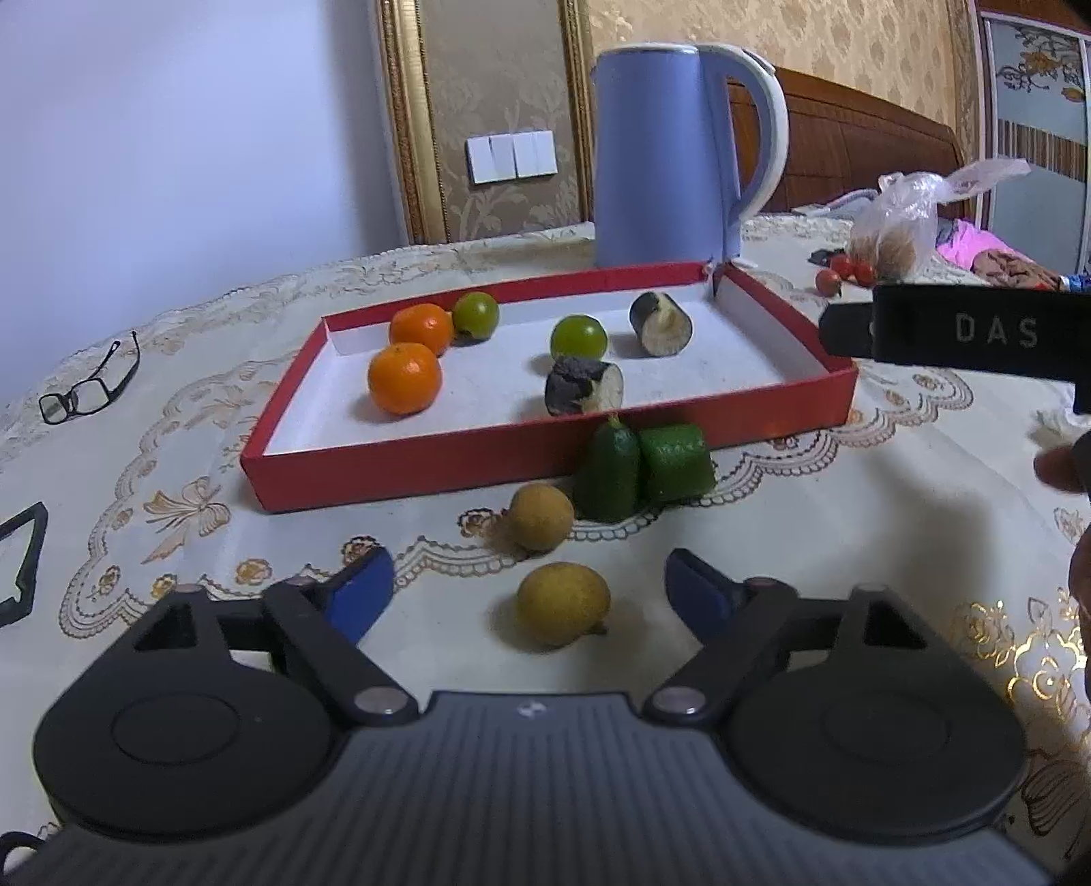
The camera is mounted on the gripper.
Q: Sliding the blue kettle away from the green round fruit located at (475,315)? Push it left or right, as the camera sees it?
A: right
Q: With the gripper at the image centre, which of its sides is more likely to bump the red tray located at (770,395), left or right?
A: right
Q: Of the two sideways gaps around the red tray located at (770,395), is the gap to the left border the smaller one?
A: no
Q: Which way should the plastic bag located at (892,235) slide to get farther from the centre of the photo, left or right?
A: right
